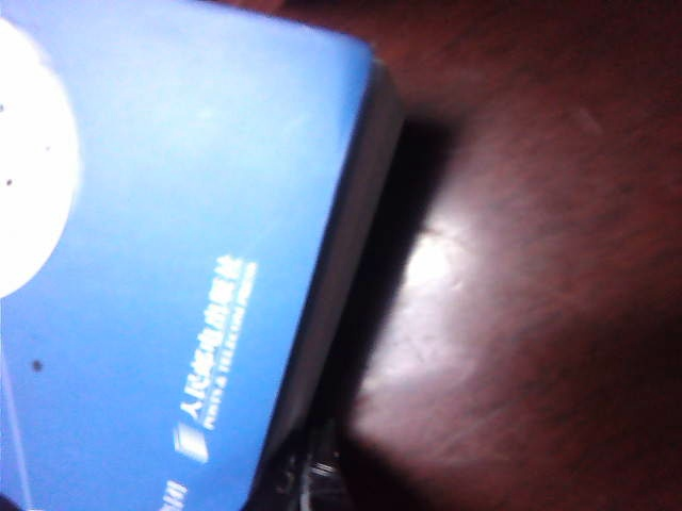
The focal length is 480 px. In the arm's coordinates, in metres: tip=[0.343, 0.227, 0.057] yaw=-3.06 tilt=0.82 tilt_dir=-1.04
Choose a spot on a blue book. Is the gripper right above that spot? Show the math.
Blue book: at (197, 148)
Going straight down, the gripper lands at: (301, 442)
Offset right in the picture ≈ 0.001 m
Offset up in the picture ≈ 0.048 m
Picture right, in the arm's axes = (cos(yaw), sin(yaw)) = (cos(-3.06), sin(-3.06)) = (-0.997, -0.082)
Picture up, in the arm's axes = (-sin(yaw), cos(yaw)) = (0.082, -0.997)
Move = offset right * picture right + offset up * picture up = 0.001 * (-0.997, -0.082) + 0.048 * (0.082, -0.997) = (0.003, -0.048) m
New position = tip + move = (0.343, 0.227) + (0.003, -0.048) = (0.346, 0.179) m
Length of the move = sqrt(0.003^2 + (-0.048)^2) = 0.048 m
Lined up (within 0.02 m)? 0.048 >= 0.02, so no
